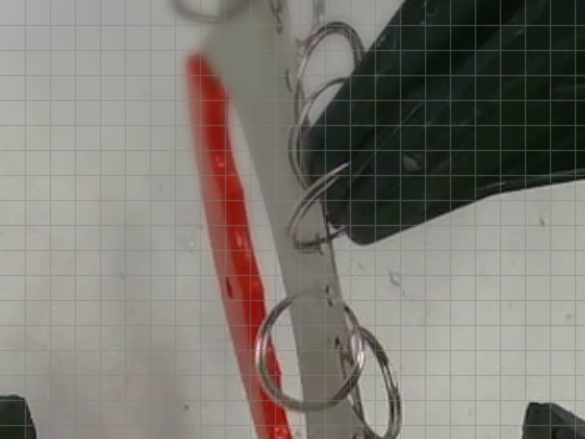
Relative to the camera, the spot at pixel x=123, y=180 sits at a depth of 30.0 cm.
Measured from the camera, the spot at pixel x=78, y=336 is 26.9 cm away.
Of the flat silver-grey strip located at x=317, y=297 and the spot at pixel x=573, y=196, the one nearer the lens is the flat silver-grey strip located at x=317, y=297.
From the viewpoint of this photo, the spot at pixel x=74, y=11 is 32.0 cm away.
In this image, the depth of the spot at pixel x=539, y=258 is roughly 37.7 cm.
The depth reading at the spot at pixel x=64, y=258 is 27.7 cm.
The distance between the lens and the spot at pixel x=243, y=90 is 16.0 cm.
